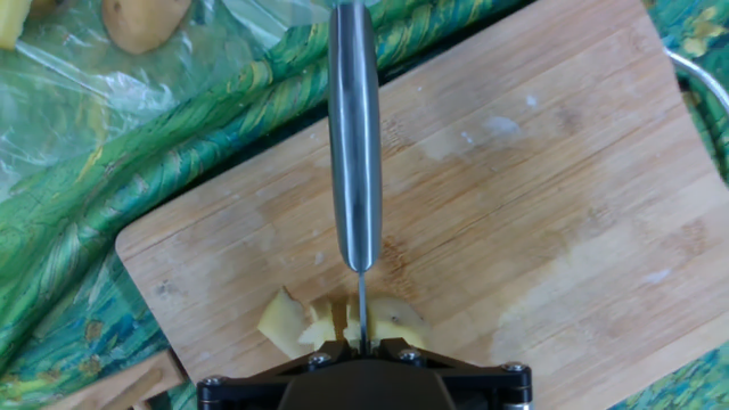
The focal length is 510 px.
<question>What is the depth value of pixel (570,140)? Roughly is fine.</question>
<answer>~291 mm</answer>
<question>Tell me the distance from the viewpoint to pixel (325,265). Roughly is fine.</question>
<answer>~292 mm</answer>
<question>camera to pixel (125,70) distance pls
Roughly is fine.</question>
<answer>~296 mm</answer>
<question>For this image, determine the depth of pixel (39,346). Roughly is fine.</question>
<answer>~304 mm</answer>
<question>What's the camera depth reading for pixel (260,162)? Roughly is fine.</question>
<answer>~286 mm</answer>
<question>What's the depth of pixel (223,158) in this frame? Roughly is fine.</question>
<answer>~280 mm</answer>
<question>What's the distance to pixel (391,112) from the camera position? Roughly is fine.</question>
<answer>~288 mm</answer>
